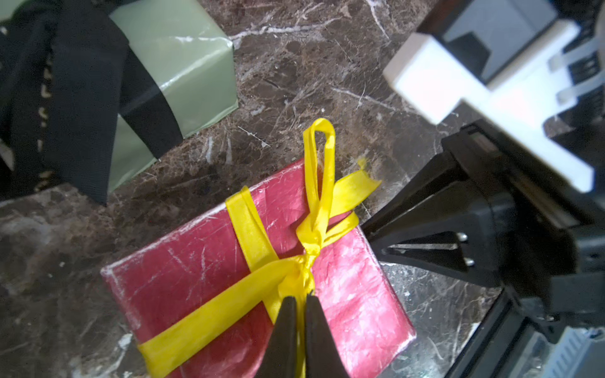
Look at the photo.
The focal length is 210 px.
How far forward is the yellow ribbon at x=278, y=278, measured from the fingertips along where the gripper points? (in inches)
0.7 in
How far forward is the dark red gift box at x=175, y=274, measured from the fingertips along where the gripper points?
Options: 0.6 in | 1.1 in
0.6 in
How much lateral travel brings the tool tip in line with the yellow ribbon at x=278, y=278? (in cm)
left 1.2 cm
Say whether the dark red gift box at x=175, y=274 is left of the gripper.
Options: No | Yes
Yes
